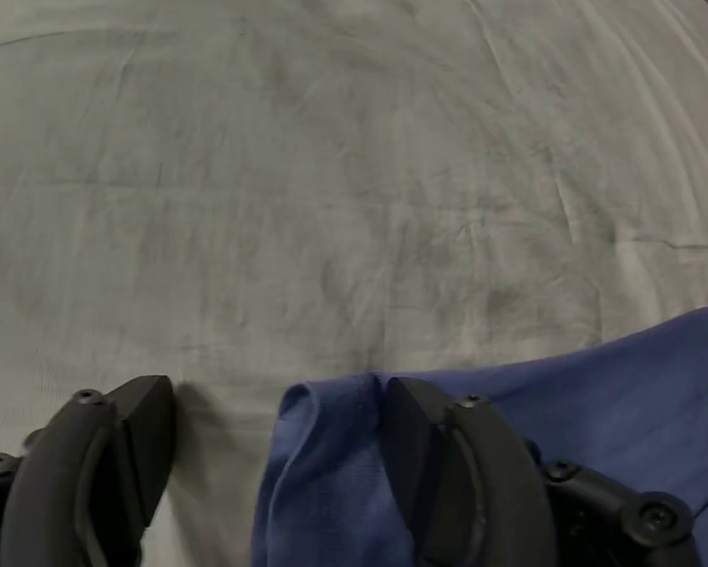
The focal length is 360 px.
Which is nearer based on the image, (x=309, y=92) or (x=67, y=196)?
(x=67, y=196)

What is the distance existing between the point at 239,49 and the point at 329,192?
3.83 inches

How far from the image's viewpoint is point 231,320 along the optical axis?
0.368 ft

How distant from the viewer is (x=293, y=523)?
3.89 inches

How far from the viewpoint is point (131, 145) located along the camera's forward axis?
0.409ft

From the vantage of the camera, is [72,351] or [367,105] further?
[367,105]

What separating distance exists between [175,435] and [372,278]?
3.24 inches

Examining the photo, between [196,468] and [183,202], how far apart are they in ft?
0.307

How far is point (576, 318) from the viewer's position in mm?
131

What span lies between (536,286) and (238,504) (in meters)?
0.127

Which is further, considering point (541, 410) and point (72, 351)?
point (541, 410)

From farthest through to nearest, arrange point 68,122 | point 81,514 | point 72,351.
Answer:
1. point 68,122
2. point 72,351
3. point 81,514

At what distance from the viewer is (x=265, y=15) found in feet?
0.526

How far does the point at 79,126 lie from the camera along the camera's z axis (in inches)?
4.87

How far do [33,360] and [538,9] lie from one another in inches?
14.89

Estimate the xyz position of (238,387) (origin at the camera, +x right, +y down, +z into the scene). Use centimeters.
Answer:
(-3.4, 3.3, 10.7)

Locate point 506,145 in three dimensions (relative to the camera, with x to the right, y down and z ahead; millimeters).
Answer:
(73, -60, 152)

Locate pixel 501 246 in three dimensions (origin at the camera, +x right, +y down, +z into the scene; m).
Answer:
(0.057, -0.012, 0.135)

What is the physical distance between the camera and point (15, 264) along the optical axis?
0.335ft

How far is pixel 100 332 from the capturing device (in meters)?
0.103

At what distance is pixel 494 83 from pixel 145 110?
0.177 meters

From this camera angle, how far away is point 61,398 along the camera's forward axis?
0.307 feet

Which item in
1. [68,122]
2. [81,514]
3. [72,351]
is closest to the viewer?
[81,514]
